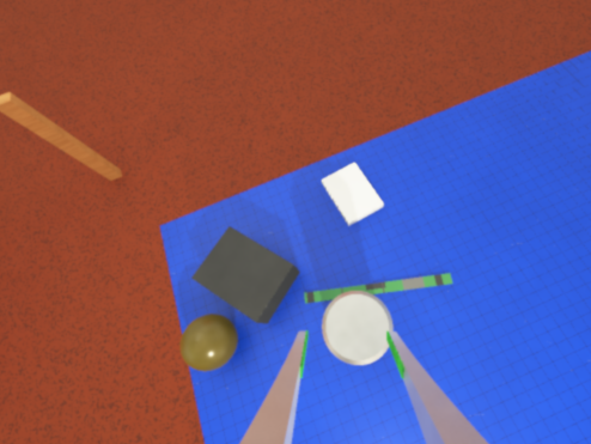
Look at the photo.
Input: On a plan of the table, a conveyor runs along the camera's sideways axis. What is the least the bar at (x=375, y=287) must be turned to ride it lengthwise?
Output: 5°
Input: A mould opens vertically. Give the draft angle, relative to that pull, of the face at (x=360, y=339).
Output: 90°
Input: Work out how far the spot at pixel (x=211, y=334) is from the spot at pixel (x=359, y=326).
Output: 180 millimetres
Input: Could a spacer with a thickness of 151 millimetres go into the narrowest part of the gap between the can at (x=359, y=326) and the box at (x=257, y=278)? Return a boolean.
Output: false
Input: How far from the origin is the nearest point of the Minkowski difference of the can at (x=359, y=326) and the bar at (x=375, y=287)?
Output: 8 millimetres
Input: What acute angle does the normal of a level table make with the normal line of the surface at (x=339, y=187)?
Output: 0°
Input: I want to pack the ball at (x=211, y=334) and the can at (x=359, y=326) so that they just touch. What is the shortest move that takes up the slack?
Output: 117 millimetres
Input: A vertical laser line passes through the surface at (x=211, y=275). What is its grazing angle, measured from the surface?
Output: 90°
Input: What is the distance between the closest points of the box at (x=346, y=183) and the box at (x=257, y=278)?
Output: 98 millimetres
